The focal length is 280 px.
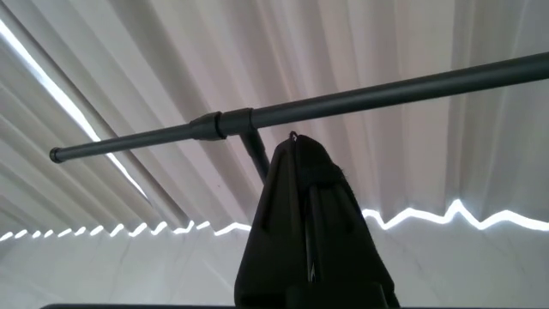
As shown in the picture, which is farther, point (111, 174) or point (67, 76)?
point (111, 174)

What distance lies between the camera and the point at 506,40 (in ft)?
2.279

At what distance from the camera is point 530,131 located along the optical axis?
2.861ft

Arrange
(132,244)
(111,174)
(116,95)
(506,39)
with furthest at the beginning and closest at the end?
(132,244), (111,174), (116,95), (506,39)

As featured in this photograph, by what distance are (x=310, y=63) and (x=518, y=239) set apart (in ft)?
3.693

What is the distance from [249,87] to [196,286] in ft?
3.625

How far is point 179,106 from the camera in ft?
3.446

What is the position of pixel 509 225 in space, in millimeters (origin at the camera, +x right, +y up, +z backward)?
(1020, -292, -1163)

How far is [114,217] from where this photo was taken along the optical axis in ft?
5.864

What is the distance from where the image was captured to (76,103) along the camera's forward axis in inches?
45.12

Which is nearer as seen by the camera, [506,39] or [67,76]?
[506,39]

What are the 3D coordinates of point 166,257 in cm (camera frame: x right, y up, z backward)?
(-60.6, -59.8, -163.6)

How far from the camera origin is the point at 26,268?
1.971m

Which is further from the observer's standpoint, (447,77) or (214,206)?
(214,206)

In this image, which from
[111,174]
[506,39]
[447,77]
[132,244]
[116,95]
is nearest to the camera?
[447,77]

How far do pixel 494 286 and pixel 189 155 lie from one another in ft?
4.398

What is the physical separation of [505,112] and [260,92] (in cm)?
76.9

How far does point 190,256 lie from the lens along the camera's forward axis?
1593 mm

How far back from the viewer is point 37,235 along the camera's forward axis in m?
2.140

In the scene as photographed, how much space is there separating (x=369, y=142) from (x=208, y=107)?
2.038 ft

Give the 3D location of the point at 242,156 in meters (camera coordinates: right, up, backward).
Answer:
(-0.119, -0.001, -1.216)

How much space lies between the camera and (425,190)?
1.178 meters

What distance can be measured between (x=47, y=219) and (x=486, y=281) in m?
2.564
